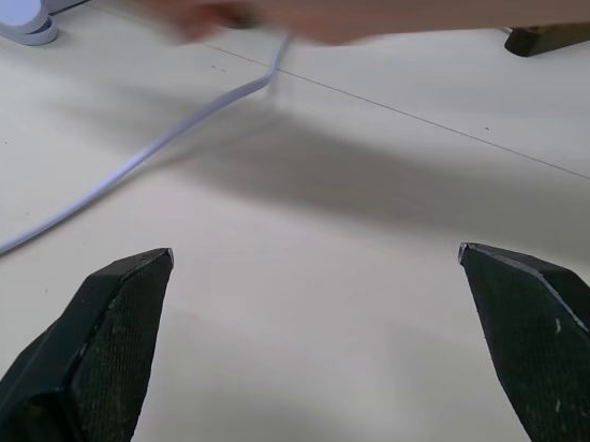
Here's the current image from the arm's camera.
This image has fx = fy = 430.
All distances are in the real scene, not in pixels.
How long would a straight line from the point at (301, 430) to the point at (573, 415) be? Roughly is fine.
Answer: It's about 7 cm.
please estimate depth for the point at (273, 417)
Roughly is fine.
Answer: The camera is 12 cm from the point at (273, 417).
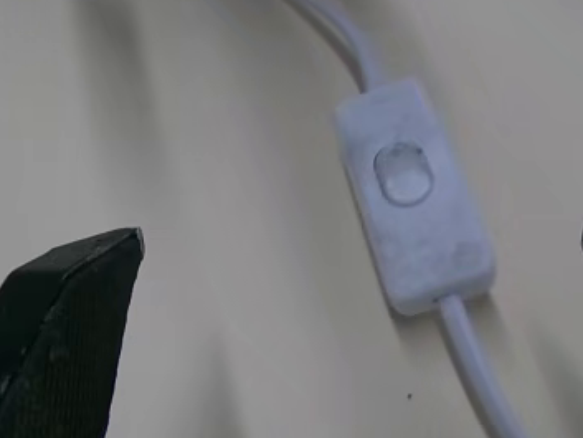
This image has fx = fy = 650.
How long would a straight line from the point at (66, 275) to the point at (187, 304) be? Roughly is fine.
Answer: It's about 9 cm.
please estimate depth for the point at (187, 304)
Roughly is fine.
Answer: The camera is 16 cm from the point at (187, 304).
